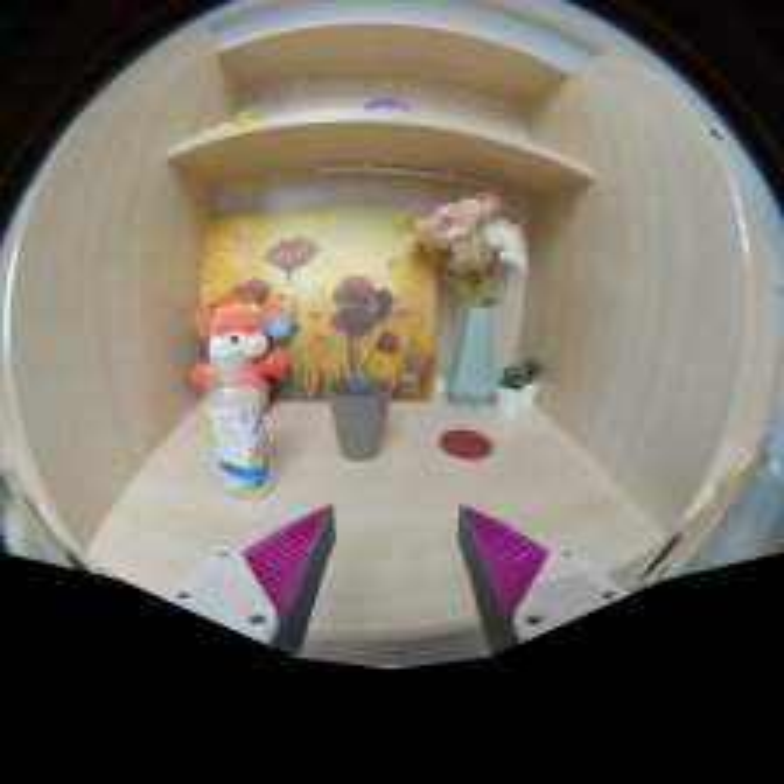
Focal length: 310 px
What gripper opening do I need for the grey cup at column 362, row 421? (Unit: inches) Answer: Approximately 2.7 in
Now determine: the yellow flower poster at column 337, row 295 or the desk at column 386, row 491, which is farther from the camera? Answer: The yellow flower poster
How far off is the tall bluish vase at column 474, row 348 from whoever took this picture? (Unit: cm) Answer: Approximately 56.0 cm
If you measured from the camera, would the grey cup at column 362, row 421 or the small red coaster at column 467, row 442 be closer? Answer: The grey cup
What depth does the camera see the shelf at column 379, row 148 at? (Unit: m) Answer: Approximately 0.426 m
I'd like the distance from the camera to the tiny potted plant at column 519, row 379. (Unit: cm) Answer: Approximately 57.5 cm
